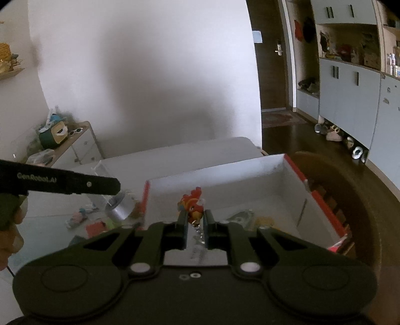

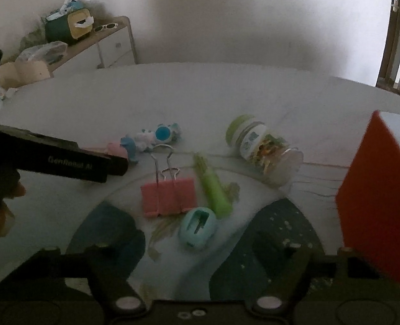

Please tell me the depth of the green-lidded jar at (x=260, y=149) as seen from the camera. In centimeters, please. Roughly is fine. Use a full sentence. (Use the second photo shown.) The camera's distance to the green-lidded jar at (x=260, y=149) comes out to 23 cm.
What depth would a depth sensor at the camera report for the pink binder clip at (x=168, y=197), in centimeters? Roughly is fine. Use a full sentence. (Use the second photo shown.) The camera sees the pink binder clip at (x=168, y=197) at a depth of 22 cm.
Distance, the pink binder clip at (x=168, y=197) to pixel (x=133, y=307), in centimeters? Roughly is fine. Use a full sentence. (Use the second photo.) In the real scene, the pink binder clip at (x=168, y=197) and pixel (x=133, y=307) are separated by 16 cm, point to point.
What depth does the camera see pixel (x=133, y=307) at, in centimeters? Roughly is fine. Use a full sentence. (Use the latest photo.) From the look of it, pixel (x=133, y=307) is 5 cm from the camera.
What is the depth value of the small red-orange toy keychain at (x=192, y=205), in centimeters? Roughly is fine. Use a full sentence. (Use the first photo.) The small red-orange toy keychain at (x=192, y=205) lies at roughly 14 cm from the camera.
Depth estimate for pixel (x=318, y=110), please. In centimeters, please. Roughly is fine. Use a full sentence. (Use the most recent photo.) The camera is separated from pixel (x=318, y=110) by 34 cm.
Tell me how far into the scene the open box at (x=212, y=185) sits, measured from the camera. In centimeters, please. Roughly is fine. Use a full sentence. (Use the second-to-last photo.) In camera coordinates, the open box at (x=212, y=185) has a depth of 36 cm.
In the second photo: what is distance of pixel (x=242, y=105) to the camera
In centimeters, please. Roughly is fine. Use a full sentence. The distance between the lens and pixel (x=242, y=105) is 35 cm.
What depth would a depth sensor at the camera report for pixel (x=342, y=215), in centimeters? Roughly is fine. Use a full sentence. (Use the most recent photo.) Pixel (x=342, y=215) sits 19 cm from the camera.
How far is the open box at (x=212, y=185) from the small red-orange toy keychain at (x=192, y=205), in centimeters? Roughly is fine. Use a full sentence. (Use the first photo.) Between the open box at (x=212, y=185) and the small red-orange toy keychain at (x=192, y=205), the distance is 22 cm.
